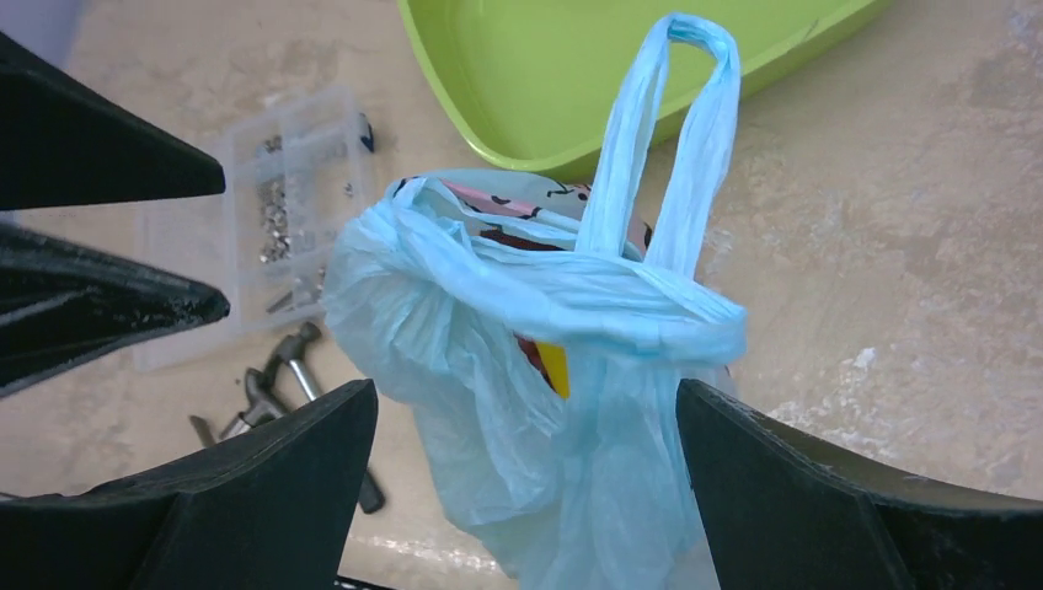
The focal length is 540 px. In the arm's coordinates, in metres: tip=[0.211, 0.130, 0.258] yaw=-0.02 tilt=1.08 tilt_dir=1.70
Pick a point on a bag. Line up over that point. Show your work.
Bag: pixel (538, 436)
Where the gripper would land: (621, 421)
Offset right in the image ≈ -0.018 m
Offset up in the image ≈ -0.010 m
Image right, in the arm's axes = (cos(yaw), sin(yaw)) = (cos(-0.02), sin(-0.02)) = (1.000, -0.020)
Image up, in the arm's axes = (-sin(yaw), cos(yaw)) = (0.020, 1.000)
Move = offset right × image right + offset up × image up = -0.018 × (1.000, -0.020) + (-0.010) × (0.020, 1.000) = (-0.018, -0.010) m
Goal = tip + move = (0.211, 0.130) + (-0.018, -0.010) = (0.193, 0.120) m
Distance to move = √((-0.018)² + (-0.010)²) = 0.021 m
Lined up to begin with (within 0.02 m)? 0.021 ≥ 0.02, so no
